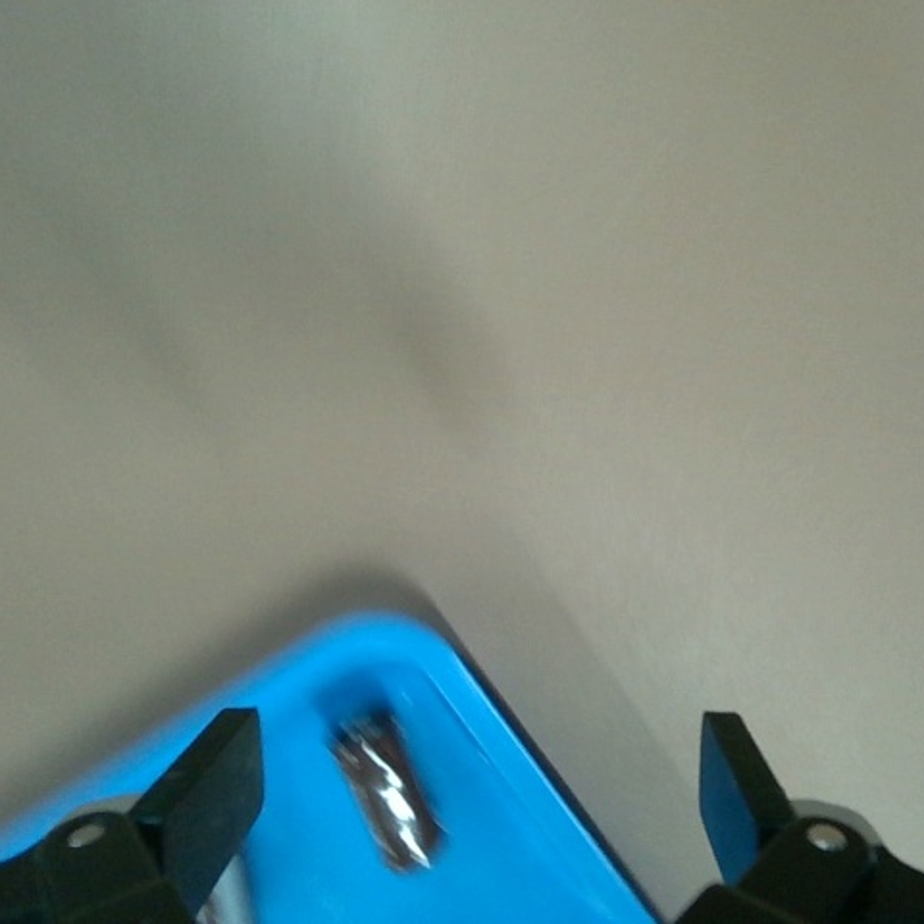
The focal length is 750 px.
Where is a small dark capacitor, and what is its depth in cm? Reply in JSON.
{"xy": [387, 790], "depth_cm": 30.3}
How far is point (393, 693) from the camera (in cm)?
30.9
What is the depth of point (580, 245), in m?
0.289
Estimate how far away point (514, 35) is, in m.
0.273
